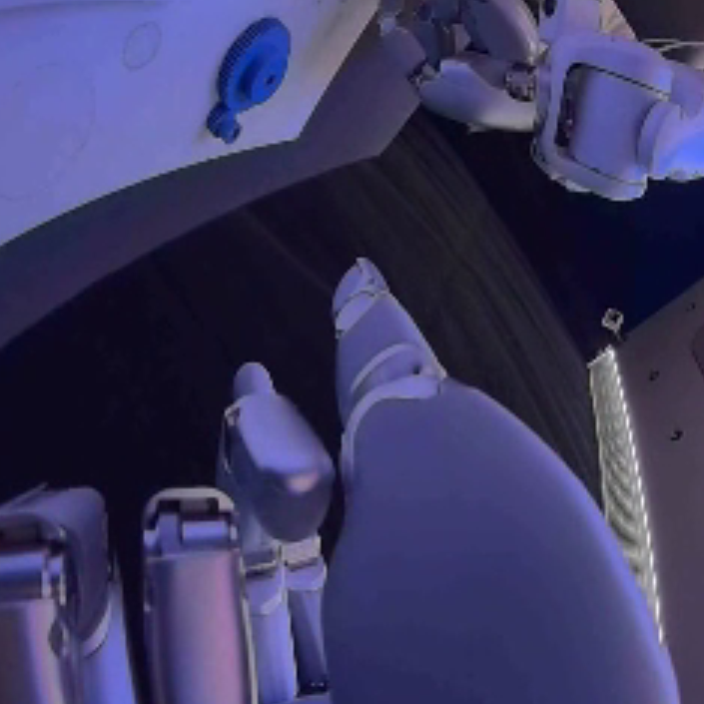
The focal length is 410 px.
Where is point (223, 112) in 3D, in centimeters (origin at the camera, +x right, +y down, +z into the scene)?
(-9.1, -14.1, 27.1)

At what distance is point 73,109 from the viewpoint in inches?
6.55

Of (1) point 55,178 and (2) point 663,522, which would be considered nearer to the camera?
(1) point 55,178

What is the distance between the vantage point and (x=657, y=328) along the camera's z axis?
2211 millimetres

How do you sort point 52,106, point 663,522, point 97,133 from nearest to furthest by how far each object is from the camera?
point 52,106, point 97,133, point 663,522

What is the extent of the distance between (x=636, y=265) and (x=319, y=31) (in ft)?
9.25

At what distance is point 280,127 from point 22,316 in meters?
0.27

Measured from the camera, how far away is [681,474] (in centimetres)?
138.5

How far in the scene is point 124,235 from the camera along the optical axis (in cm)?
29.0

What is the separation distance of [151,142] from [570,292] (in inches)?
111.57

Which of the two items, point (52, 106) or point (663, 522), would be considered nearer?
point (52, 106)

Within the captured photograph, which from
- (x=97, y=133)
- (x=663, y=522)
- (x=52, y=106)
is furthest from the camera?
(x=663, y=522)

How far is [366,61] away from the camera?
426 millimetres

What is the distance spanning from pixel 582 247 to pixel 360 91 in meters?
2.52

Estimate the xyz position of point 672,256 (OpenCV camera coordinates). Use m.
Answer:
(2.120, -0.618, 2.216)

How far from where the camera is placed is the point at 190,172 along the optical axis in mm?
316

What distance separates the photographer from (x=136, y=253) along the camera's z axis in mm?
325

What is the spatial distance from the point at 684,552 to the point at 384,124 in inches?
61.86

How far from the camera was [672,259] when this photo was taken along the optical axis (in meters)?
2.22

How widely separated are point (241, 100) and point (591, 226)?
9.055ft

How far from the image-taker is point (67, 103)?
160 mm

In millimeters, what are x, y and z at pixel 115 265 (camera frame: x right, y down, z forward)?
(-196, -65, 307)
